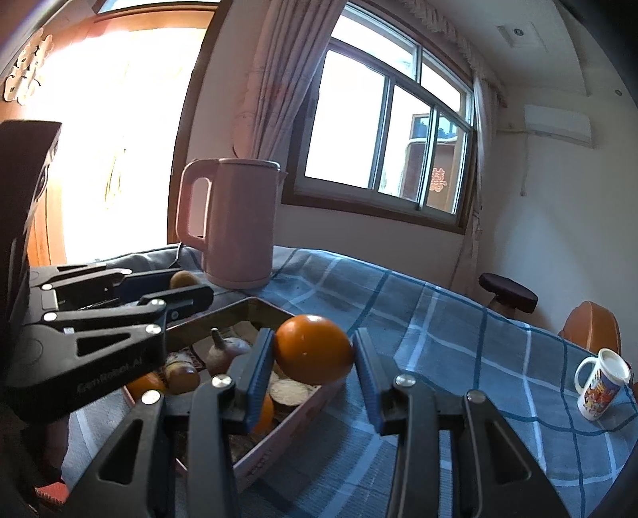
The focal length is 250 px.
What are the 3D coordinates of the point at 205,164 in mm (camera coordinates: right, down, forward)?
(-183, -187, 363)

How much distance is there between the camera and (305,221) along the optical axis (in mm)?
1273

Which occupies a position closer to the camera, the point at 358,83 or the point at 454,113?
the point at 358,83

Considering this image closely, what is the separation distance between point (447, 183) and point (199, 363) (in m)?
2.385

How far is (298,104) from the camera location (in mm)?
909

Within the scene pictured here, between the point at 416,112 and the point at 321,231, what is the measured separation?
1.260 meters

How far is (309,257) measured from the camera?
0.510m

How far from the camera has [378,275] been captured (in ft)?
1.483

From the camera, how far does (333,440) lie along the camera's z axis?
173mm

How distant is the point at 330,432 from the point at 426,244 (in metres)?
1.934

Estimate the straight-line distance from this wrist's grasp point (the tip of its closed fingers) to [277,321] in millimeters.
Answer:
174

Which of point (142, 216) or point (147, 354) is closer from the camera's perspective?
point (147, 354)

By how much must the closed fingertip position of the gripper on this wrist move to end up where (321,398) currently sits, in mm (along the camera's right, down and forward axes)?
(7, 69, 58)

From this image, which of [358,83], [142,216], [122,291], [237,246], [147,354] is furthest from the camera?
[358,83]

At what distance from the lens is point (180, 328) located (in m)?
0.218

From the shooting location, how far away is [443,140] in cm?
170.4

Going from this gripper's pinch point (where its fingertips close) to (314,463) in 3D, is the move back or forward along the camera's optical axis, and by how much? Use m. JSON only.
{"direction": "forward", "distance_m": 0.019}

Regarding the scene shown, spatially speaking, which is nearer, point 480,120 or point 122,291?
point 122,291

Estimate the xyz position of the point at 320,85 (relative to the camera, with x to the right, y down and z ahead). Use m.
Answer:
(0.051, -0.998, 1.019)

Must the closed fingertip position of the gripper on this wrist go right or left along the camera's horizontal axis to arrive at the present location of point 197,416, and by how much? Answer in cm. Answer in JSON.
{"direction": "left", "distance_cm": 3.5}

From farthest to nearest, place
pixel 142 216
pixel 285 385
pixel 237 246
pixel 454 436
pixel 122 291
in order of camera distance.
pixel 142 216 > pixel 237 246 > pixel 285 385 > pixel 122 291 > pixel 454 436

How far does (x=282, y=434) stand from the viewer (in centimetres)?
13.9

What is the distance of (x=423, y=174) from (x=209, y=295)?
1.957m

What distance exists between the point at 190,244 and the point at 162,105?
3.161ft

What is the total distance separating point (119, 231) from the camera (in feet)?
3.160

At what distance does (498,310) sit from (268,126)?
6.998 ft

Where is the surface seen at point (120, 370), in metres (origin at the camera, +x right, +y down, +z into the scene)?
(-0.072, 0.037, 0.066)
